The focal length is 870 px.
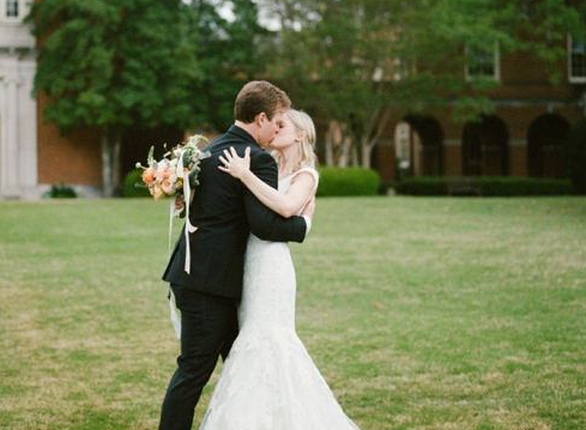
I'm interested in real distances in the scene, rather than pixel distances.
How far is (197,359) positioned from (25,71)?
1128 inches

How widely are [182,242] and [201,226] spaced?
153 millimetres

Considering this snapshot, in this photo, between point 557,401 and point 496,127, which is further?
point 496,127

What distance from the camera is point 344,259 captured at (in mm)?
13071

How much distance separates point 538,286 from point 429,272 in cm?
166

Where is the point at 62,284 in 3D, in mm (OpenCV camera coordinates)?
(-2932, 886, 10973)

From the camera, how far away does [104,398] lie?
6.05m

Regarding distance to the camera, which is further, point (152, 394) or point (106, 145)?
point (106, 145)

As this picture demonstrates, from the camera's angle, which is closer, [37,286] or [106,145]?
[37,286]

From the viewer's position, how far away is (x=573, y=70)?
39.4m

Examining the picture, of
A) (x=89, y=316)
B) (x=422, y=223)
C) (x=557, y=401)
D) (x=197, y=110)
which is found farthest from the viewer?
(x=197, y=110)

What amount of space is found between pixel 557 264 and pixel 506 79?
27958 mm

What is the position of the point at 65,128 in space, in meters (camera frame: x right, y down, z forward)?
(-7.91, -3.00, 29.85)

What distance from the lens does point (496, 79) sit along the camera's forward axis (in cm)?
3829

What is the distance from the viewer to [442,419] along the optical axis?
559 centimetres

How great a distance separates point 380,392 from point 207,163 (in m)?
2.71

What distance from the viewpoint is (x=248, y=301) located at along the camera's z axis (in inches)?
172

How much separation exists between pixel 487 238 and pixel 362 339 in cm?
765

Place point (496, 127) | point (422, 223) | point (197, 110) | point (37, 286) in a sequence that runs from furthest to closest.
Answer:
point (496, 127), point (197, 110), point (422, 223), point (37, 286)

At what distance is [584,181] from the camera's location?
30.7 metres

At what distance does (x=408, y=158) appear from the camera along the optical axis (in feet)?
179

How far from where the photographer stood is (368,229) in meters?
17.1

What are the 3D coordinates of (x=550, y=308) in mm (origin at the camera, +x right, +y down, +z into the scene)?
(2712, 984, 9328)
